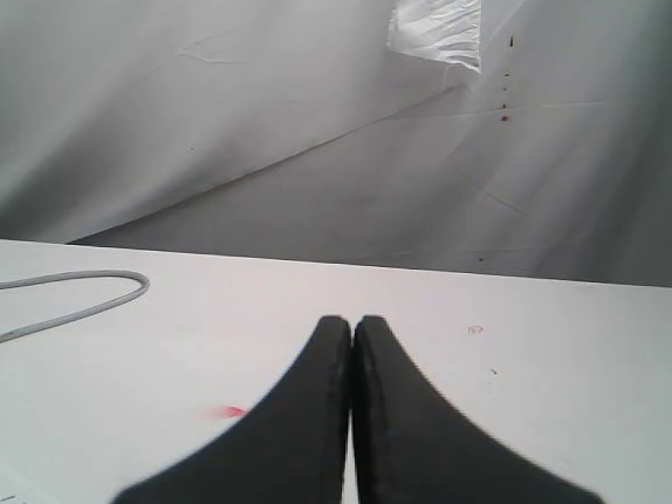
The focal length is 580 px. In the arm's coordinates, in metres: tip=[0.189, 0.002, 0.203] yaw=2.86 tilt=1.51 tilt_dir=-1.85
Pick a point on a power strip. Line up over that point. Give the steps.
Power strip: pixel (6, 502)
Going straight down, the gripper lands: below the picture
Error right in the picture ≈ -0.195 m
Error up in the picture ≈ 0.149 m
Picture right, in the arm's axes = (cos(yaw), sin(yaw)) = (cos(2.86), sin(2.86)) = (-0.961, 0.278)
Picture up, in the arm's axes = (-sin(yaw), cos(yaw)) = (-0.278, -0.961)
Move = error right × picture right + error up × picture up = -0.195 × (-0.961, 0.278) + 0.149 × (-0.278, -0.961) = (0.146, -0.197) m
Goal = tip + move = (0.189, 0.002) + (0.146, -0.197) = (0.335, -0.195) m
Length of the move = √(0.146² + (-0.197)²) = 0.245 m
Lined up already (within 0.02 m)? 0.245 ≥ 0.02, so no
